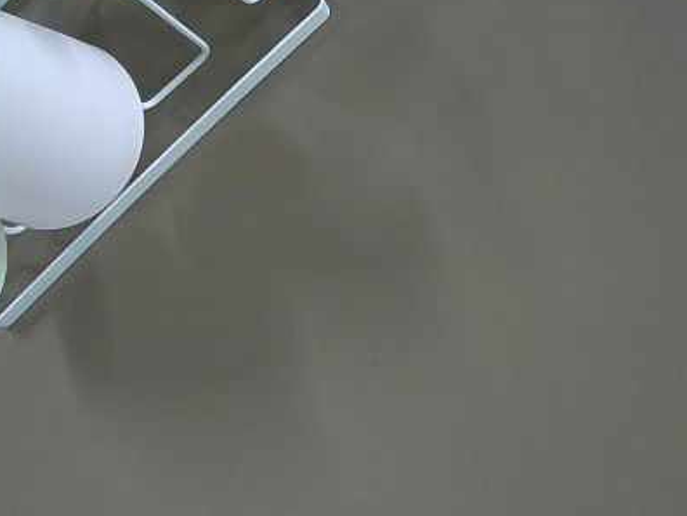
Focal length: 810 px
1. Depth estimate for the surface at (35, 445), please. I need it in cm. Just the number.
43.6
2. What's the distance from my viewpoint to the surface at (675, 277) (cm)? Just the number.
36.4
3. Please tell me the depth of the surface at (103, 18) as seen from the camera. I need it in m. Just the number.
0.431
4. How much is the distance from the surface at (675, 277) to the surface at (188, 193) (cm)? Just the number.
24.3
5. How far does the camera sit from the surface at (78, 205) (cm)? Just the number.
32.0
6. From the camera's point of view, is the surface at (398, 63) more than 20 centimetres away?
yes
